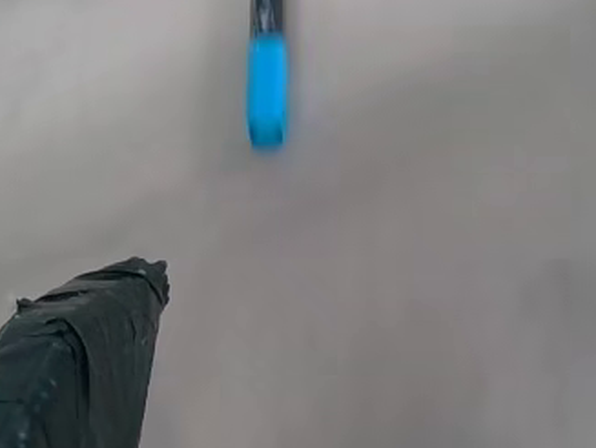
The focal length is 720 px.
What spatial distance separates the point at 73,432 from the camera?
69 mm

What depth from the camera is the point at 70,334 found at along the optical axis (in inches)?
2.90

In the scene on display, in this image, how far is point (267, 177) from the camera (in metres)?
0.159

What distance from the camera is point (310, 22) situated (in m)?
0.195

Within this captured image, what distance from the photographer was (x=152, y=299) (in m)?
0.097

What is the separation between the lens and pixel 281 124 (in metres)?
0.167

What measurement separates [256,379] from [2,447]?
0.060 metres

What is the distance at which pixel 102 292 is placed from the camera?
8.6 centimetres

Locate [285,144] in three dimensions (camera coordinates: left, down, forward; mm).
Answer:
(3, -18, 165)

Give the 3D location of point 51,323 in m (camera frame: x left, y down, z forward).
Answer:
(0.025, 0.010, 0.075)

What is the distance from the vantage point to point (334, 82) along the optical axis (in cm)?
17.7

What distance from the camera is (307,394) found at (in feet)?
0.376

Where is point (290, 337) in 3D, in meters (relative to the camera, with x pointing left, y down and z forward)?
(0.001, 0.019, 0.122)
